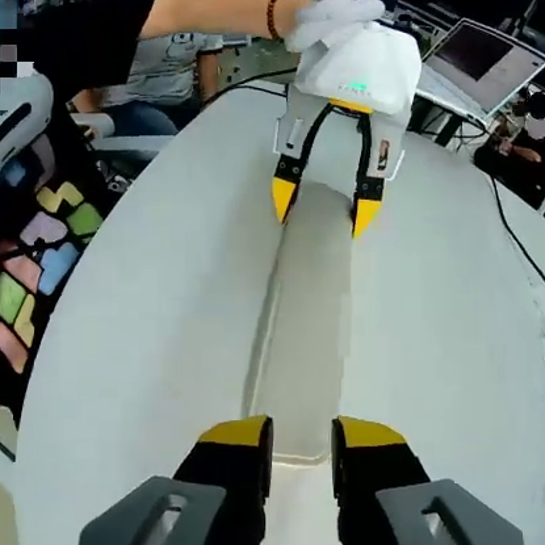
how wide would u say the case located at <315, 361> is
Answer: 5.5 cm
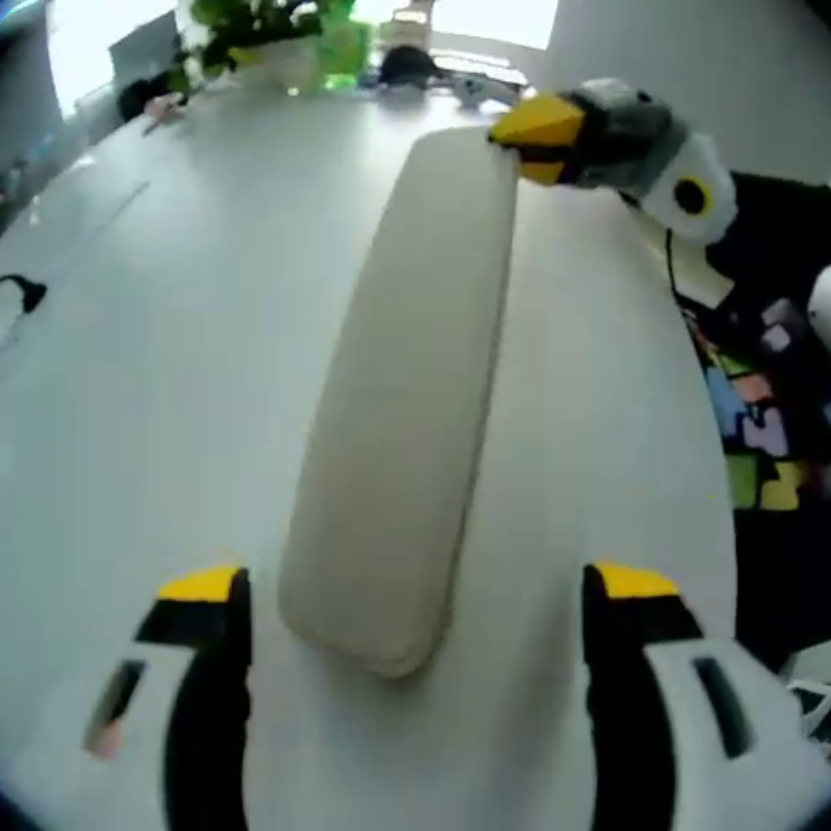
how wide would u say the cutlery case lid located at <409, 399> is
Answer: 5.2 cm
